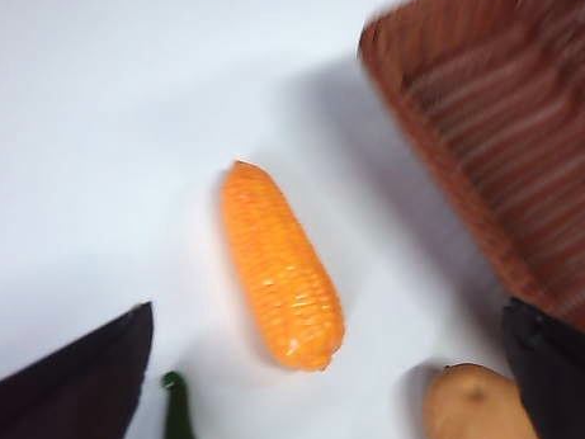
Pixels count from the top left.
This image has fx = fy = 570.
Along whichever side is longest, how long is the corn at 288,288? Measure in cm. 13.8 cm.
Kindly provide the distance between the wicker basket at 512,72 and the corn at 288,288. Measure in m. 0.249 m.
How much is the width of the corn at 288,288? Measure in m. 0.043 m.
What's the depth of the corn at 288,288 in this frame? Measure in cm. 30.9 cm.
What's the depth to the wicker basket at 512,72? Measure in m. 0.435 m.
